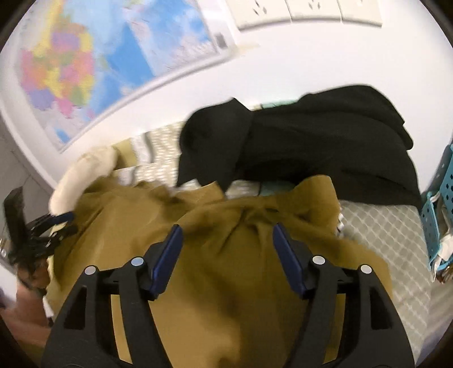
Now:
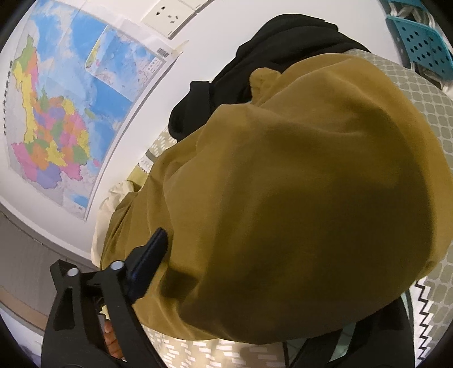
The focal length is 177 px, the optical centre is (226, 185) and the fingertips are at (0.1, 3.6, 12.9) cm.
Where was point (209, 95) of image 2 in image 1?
[247, 135]
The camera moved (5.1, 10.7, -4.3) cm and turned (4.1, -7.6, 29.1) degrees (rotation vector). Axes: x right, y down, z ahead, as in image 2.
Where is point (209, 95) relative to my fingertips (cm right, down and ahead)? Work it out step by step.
Same point in image 1: (247, 135)
Lens distortion: too large to triangulate
Depth by eye ≈ 29.4 cm
Right of the camera ≈ -3.1 cm
Down from the camera ≈ -16.5 cm
Offset = (right, down, depth) - fingertips = (-3.1, -16.5, 29.4) - (0.1, 3.6, 12.9) = (-3.2, -20.1, 16.5) cm
Between the fingers? no
